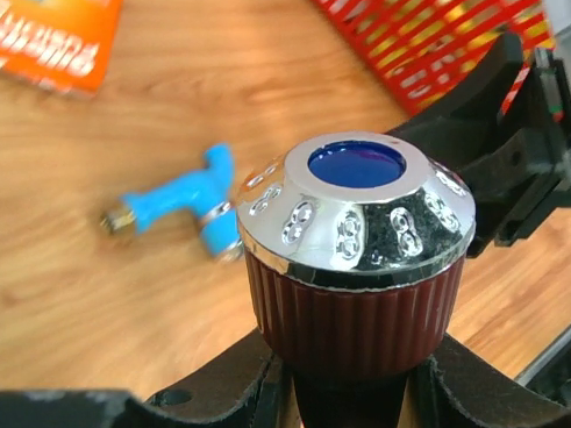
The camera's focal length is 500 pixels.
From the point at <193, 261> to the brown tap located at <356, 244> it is 0.321 m.
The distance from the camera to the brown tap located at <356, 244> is 0.066 m.
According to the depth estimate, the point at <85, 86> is 0.352 m from the camera.
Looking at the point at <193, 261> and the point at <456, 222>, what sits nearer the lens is the point at <456, 222>.
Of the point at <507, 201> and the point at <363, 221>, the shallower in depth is the point at <363, 221>.
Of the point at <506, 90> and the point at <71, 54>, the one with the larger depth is the point at <71, 54>.
